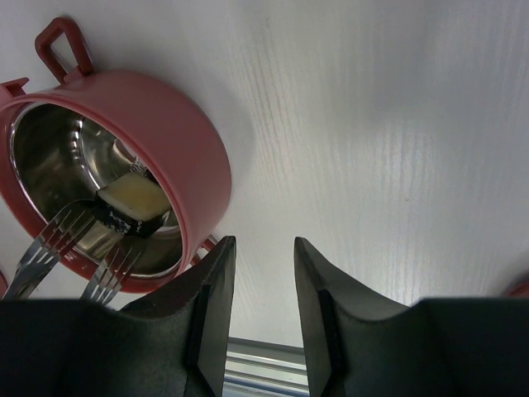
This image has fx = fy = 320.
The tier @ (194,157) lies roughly 3.0 inches from the fingertips.
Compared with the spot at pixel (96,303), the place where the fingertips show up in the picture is higher.
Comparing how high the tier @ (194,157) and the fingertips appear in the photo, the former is higher.
